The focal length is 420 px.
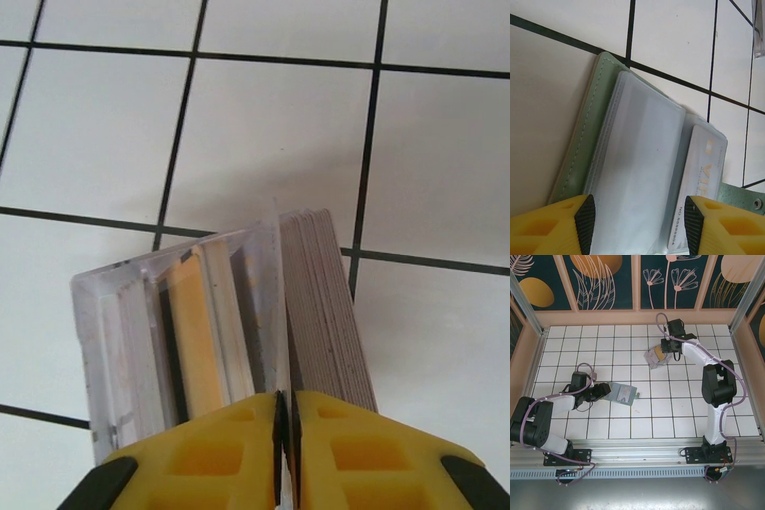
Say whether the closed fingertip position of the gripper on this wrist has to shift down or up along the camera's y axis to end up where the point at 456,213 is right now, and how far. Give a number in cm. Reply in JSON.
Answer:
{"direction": "up", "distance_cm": 5.5}

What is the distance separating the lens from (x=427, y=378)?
184 millimetres

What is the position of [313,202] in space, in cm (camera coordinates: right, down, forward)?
(2.9, -2.6, 20.8)

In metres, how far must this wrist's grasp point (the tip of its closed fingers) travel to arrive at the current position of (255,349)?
0.043

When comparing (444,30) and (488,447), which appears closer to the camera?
(488,447)

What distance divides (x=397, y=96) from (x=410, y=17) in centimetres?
4.7

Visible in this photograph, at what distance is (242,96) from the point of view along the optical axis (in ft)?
0.736

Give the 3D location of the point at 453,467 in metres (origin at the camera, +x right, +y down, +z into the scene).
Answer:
(0.028, 0.030, 0.057)

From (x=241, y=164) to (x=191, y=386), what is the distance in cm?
11.6

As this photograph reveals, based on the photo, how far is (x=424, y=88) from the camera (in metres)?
0.209

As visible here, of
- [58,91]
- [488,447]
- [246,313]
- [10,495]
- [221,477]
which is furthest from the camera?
[58,91]

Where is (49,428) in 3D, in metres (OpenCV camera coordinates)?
(-0.100, 0.085, 0.208)

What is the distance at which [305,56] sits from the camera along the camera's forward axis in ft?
0.732

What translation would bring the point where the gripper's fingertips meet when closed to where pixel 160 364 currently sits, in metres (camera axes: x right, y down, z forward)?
(-0.042, 0.005, 0.064)

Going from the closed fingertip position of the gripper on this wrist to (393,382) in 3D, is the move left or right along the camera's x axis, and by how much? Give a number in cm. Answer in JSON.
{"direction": "right", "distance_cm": 5.6}

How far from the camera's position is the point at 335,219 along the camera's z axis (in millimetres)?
205

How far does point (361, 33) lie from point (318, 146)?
68mm

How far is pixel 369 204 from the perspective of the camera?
8.00 inches

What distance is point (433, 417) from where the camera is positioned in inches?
7.13

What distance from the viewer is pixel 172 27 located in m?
0.239

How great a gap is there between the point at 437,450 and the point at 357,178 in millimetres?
161

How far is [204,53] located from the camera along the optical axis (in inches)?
9.18

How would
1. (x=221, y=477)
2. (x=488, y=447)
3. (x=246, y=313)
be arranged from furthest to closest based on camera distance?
(x=488, y=447), (x=246, y=313), (x=221, y=477)

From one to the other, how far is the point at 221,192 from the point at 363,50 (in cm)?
10.7

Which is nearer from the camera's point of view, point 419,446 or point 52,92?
point 419,446

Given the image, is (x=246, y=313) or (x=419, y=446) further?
(x=246, y=313)
